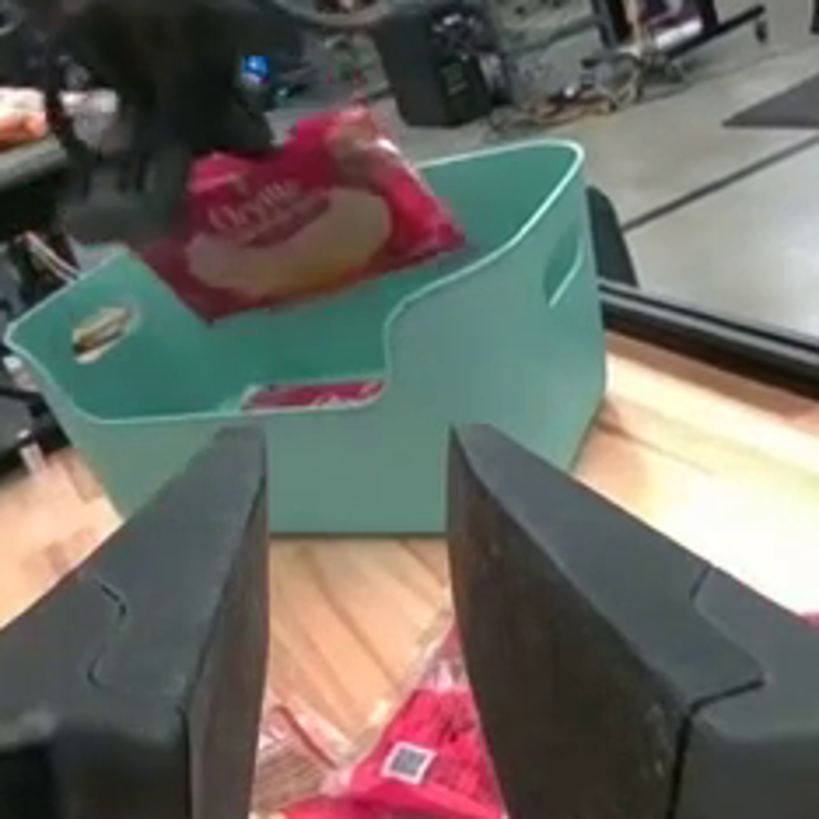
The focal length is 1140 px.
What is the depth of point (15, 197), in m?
1.029
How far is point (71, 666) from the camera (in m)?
0.062
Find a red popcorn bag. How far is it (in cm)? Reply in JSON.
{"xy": [278, 218], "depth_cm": 53.7}
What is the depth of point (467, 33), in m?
4.450
